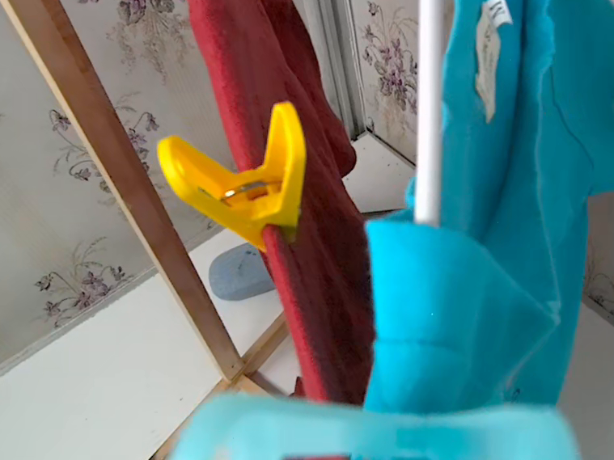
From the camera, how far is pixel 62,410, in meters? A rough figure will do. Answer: Maybe 0.64 m.
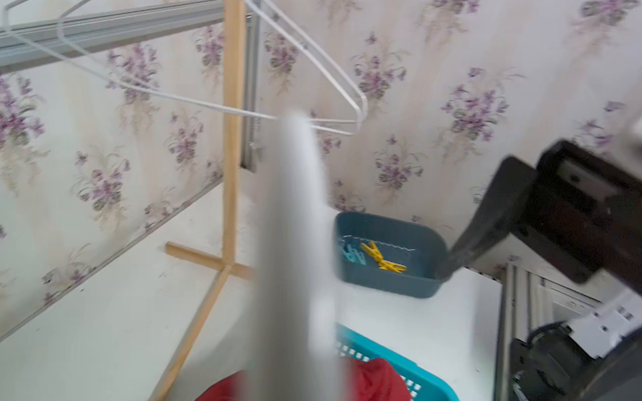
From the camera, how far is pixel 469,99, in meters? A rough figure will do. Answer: Maybe 0.74 m.
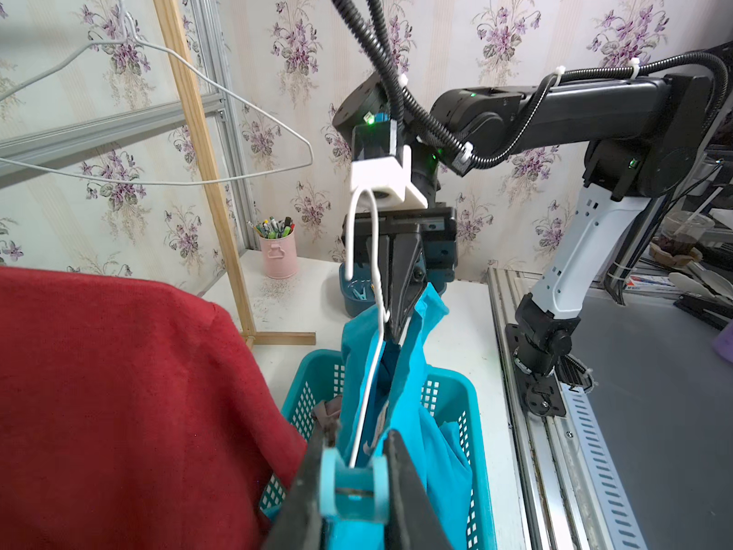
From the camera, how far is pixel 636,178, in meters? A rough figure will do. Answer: Maybe 0.37 m.
